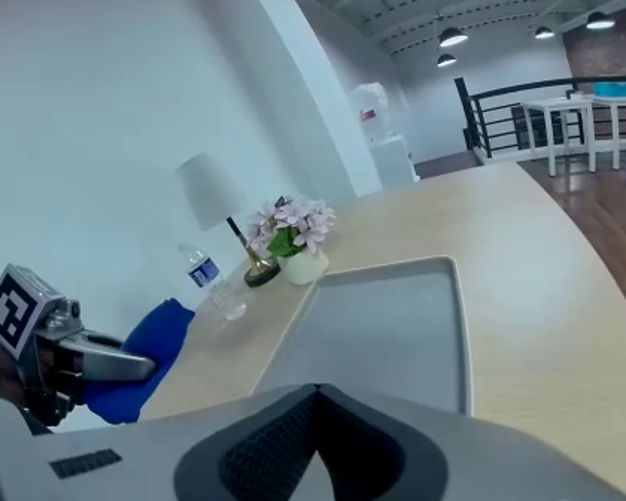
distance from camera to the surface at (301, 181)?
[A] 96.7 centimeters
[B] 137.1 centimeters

[B]

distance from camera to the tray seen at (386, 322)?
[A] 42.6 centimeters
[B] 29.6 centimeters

[B]

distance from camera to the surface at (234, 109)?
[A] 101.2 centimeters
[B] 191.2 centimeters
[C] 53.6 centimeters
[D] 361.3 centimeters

[A]

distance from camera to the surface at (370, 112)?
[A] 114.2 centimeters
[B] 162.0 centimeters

[B]

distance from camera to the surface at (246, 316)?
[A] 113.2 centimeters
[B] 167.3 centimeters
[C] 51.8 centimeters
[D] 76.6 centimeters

[C]

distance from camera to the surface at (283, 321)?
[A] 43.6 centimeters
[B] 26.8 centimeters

[A]

